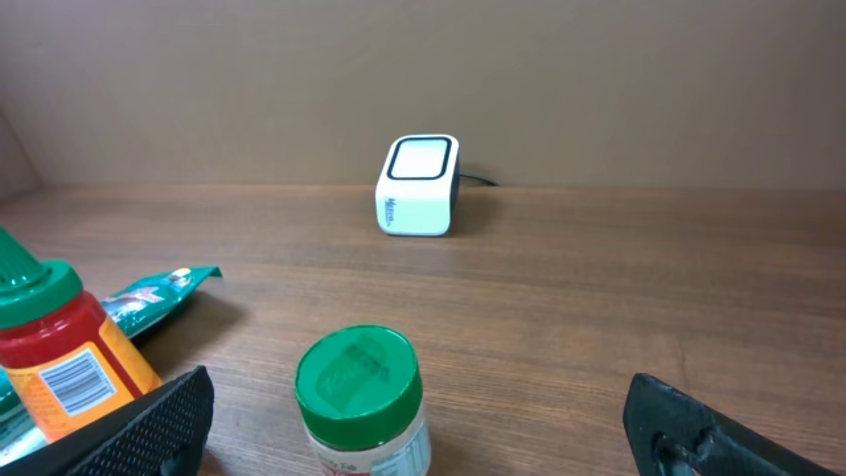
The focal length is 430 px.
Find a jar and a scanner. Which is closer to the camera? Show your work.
Jar: pixel (360, 402), depth: about 20.4 cm
Scanner: pixel (419, 187), depth: about 50.2 cm
Depths: 20.4 < 50.2
Closer to the camera: jar
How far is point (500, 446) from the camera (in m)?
0.270
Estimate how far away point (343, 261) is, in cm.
48.9
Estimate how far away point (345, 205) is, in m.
0.630
